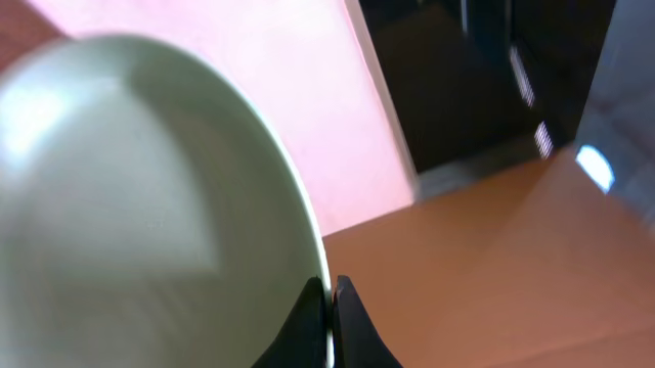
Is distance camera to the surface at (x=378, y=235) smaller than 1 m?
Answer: Yes.
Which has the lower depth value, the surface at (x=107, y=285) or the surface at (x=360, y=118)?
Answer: The surface at (x=107, y=285).
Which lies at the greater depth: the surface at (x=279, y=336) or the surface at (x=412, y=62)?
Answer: The surface at (x=412, y=62).
